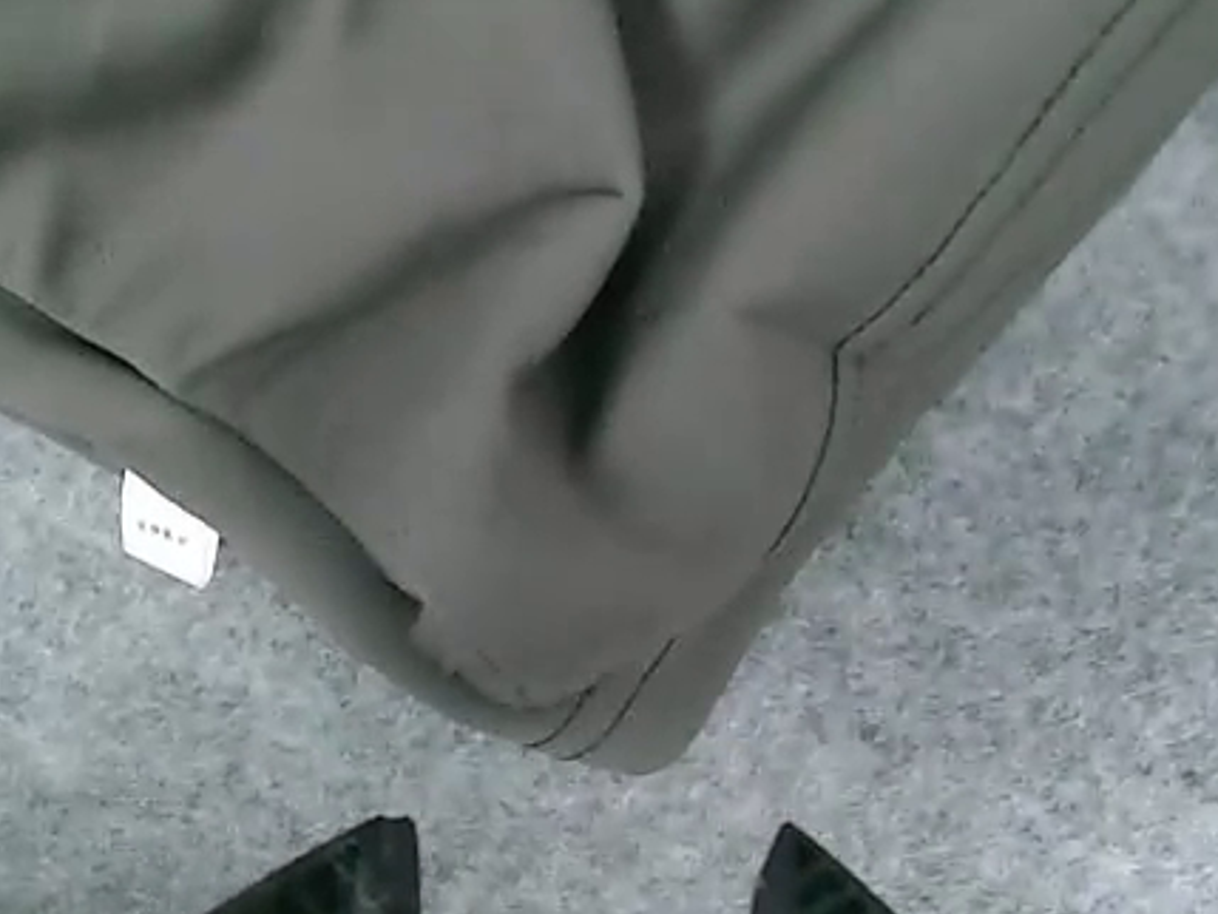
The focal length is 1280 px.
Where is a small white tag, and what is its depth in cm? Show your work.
Location: (166, 532)
Edge pixels: (120, 506), (215, 573)
Apparent size = √((215 - 120)² + (573 - 506)²) = 116 px
True size ≈ 1.7 cm
Distance = focal length · true size / apparent size = 1280 · 1.7 / 116 = 18.8 cm
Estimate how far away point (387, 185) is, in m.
0.17
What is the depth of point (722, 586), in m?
0.19
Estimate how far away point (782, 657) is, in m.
0.20
